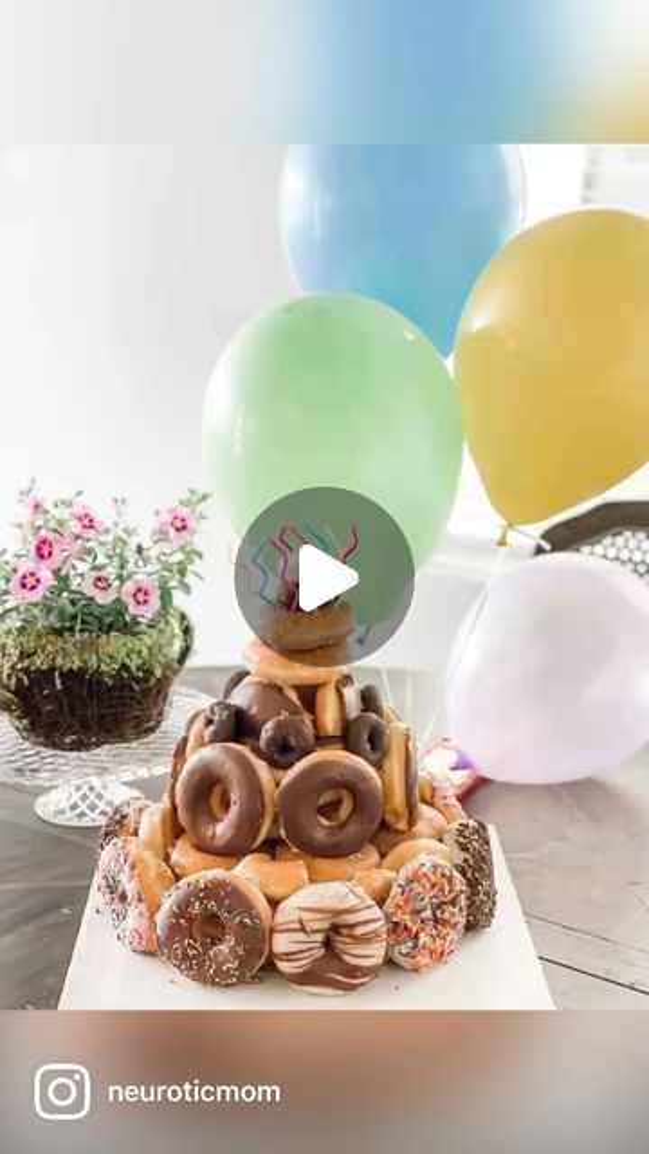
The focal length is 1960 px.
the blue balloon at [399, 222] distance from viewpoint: 1.93 meters
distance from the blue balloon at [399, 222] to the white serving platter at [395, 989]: 0.75 meters
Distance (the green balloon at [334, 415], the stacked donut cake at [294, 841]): 0.38 meters
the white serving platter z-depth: 1.66 meters
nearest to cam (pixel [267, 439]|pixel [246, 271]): pixel [267, 439]
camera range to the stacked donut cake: 1.70 meters
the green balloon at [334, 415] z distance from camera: 1.74 meters
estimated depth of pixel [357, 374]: 1.74 meters
